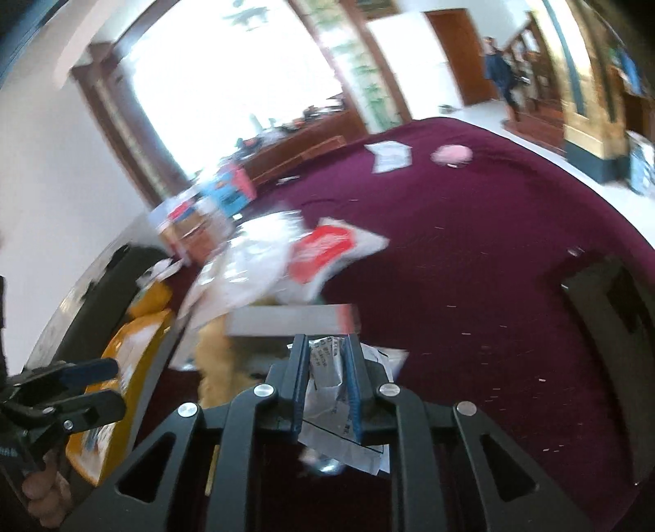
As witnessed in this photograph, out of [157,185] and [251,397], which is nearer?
[251,397]

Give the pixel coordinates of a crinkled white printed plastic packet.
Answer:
(336, 426)

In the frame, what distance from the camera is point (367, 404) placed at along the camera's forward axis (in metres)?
0.073

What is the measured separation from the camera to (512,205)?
0.703 feet

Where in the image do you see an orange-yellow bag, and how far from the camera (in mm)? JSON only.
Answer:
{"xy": [135, 351], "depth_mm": 348}

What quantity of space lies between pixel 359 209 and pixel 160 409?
1.260 ft

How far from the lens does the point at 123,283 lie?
1132 millimetres

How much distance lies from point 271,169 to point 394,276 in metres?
1.225

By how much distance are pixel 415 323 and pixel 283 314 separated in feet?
0.324

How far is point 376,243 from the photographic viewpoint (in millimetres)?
264

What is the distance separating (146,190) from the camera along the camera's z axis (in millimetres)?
1412

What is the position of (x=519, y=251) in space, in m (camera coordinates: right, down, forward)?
(0.169, -0.021, 0.173)

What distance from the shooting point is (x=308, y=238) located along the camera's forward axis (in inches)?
9.12

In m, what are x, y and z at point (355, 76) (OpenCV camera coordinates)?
(0.155, -1.057, 1.032)

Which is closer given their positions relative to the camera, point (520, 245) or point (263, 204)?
point (520, 245)

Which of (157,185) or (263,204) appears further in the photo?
(157,185)

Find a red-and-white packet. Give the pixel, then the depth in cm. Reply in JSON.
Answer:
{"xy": [323, 254], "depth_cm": 22.4}

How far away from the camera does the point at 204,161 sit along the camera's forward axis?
4.740 feet

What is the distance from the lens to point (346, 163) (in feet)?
1.899

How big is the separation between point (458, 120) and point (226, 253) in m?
0.650
